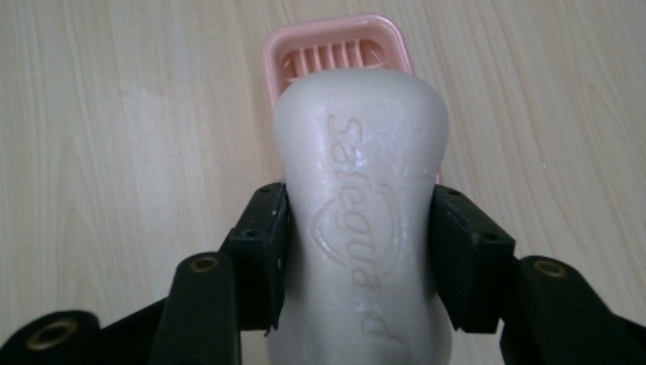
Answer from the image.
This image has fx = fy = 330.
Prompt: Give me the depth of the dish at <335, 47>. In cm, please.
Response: ~19.3 cm

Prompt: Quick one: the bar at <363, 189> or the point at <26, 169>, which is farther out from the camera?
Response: The point at <26, 169>

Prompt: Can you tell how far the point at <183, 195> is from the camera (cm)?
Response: ~20.4 cm

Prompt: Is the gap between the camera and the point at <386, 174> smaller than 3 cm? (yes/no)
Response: No

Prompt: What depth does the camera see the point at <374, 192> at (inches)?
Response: ~2.7 in

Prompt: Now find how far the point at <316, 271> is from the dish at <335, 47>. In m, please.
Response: ~0.158 m

